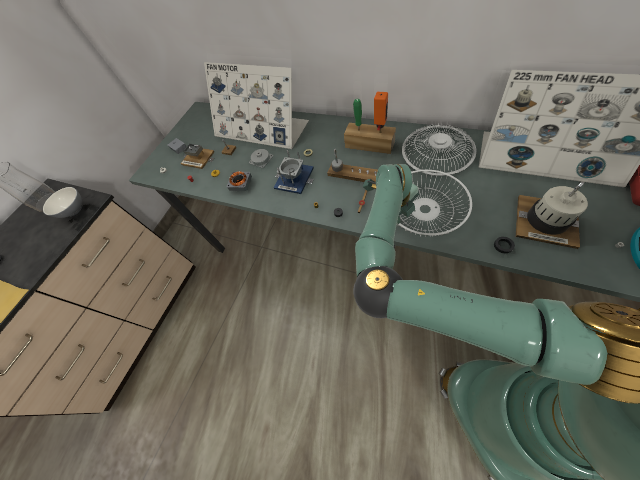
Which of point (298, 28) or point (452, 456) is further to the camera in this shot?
point (452, 456)

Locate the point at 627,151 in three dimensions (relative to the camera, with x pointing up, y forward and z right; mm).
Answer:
(266, 845, 923)

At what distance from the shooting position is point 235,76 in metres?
1.17

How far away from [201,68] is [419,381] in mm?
1867

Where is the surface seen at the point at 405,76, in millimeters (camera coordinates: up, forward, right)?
(609, 1048, 318)

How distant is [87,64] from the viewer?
1470 millimetres

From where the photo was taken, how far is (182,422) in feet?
4.89

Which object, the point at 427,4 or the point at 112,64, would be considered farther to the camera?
the point at 112,64

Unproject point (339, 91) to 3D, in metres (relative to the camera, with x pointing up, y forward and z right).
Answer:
(0.631, 1.197, 0.083)

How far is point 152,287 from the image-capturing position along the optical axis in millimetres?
1602

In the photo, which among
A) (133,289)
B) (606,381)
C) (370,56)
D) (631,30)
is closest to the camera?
(606,381)

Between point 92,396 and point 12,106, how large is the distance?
1407 millimetres

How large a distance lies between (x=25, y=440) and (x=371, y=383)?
1.95 metres

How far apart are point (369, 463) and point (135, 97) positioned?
2.36 meters

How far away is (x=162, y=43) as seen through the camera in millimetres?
1307

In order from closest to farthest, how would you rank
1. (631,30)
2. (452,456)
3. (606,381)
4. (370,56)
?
(606,381)
(631,30)
(370,56)
(452,456)

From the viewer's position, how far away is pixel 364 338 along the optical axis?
5.091 ft

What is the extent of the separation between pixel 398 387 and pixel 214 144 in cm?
149.0

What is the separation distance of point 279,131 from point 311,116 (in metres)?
0.21

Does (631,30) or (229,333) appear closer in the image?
(631,30)

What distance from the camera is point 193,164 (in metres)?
1.26

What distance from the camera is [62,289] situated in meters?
1.18

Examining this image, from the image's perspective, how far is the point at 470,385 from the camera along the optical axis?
1.15m
